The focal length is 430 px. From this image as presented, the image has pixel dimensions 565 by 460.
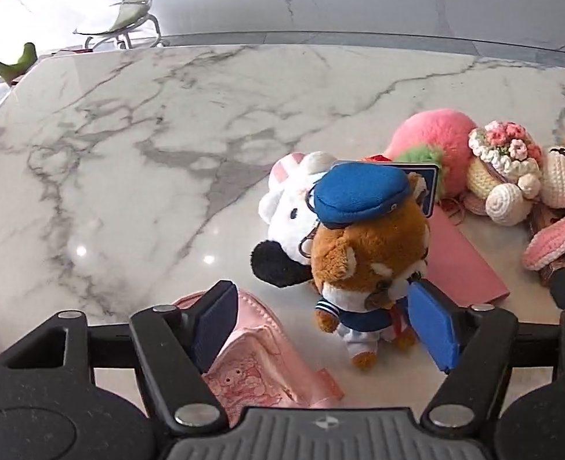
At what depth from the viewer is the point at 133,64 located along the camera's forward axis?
572mm

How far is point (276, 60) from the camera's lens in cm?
54.6

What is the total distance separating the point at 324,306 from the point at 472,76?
42.5 centimetres

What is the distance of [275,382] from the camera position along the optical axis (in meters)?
0.228

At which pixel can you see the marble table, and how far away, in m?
(138,124), 0.467 m

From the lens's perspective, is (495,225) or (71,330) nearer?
(71,330)

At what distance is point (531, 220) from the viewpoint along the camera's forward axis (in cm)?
32.3

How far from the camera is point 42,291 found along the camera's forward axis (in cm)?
32.2

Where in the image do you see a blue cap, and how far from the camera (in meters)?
(361, 193), 0.201 meters

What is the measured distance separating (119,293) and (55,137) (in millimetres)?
258

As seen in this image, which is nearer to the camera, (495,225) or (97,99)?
(495,225)

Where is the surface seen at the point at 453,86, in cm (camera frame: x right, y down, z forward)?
(21.2, -17.6, 48.8)

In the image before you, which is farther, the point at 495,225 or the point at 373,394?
the point at 495,225

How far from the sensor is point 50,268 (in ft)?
1.110

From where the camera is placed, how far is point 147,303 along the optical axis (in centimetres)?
31.3

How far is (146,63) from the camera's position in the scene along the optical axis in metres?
0.570

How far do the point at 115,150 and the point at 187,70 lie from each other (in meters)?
0.173

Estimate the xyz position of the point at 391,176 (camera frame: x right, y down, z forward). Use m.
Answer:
(0.053, -0.025, 0.204)

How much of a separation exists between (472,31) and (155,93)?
1392 millimetres
